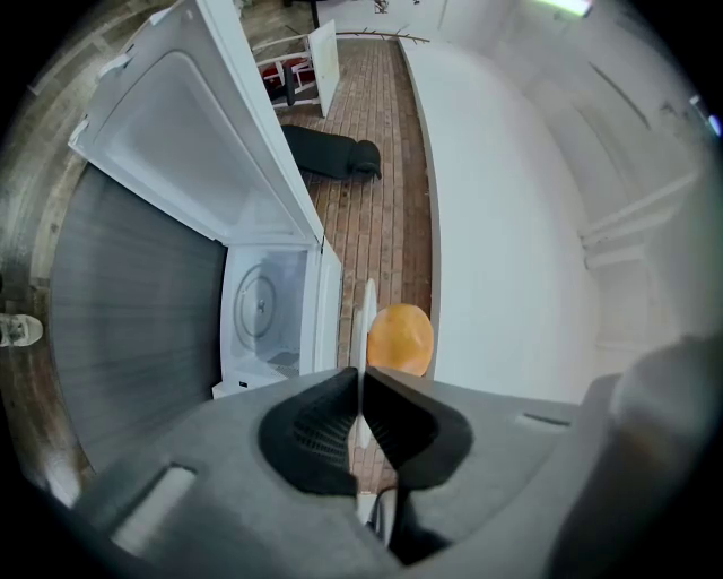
1. Which is further off, the surface at (x=214, y=310) or the surface at (x=372, y=163)?
The surface at (x=372, y=163)
2. Please give distance of the surface at (x=502, y=224) from the surface at (x=499, y=206). Roughly is fine.
114 mm
3. Say whether the surface at (x=485, y=278) sits closer to the lens than the food does. Reply YES or NO.
NO
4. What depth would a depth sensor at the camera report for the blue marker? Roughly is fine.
I don't see any blue marker in this image.
